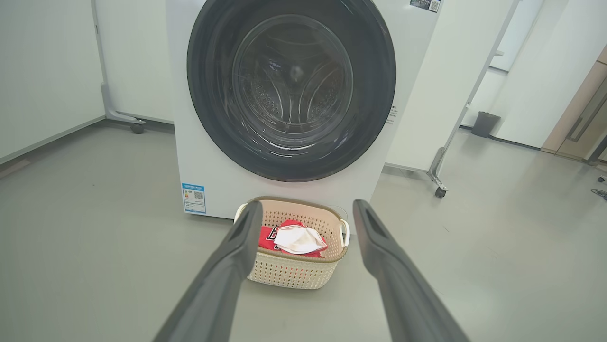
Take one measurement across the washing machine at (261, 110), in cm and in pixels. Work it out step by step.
Physical span ≈ 56.5 cm
Endpoints: (173, 110), (403, 110)
Apparent span = 403 - 173 = 230 px
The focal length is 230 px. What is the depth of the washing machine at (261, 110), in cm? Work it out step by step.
Distance from the camera = focal length × physical span / apparent span = 230 × 56.5 / 230 = 56.5 cm
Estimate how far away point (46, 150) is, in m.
0.882
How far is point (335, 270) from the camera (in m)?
0.674
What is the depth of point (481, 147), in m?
2.403
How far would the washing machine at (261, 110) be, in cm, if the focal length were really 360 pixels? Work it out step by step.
Distance from the camera = focal length × physical span / apparent span = 360 × 56.5 / 230 = 88.4 cm
